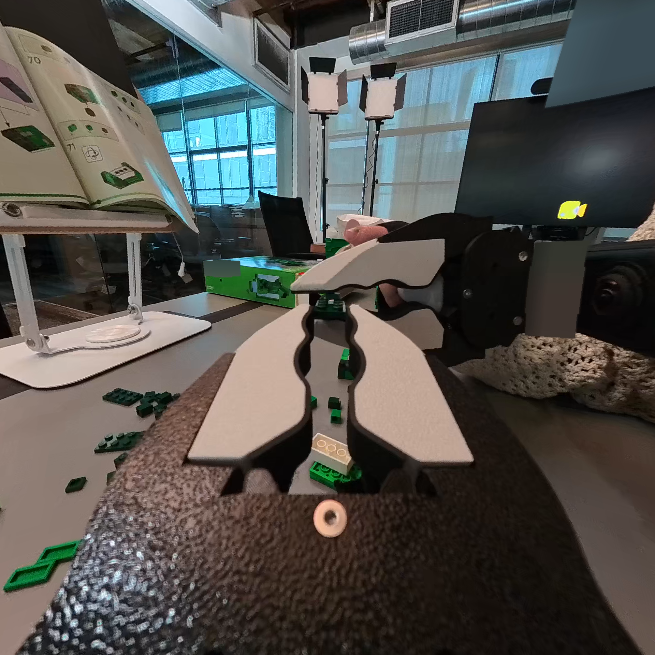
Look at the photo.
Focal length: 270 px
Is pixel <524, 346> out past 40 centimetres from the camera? No.
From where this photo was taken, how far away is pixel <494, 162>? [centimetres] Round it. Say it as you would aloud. Two hundred forty-three centimetres.
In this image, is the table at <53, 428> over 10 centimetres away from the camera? Yes.
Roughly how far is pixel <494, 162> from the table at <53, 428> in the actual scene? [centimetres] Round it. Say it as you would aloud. Three hundred nineteen centimetres.
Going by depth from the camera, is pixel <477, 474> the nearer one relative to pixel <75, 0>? Yes.
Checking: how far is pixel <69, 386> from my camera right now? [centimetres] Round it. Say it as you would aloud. Twenty-eight centimetres.
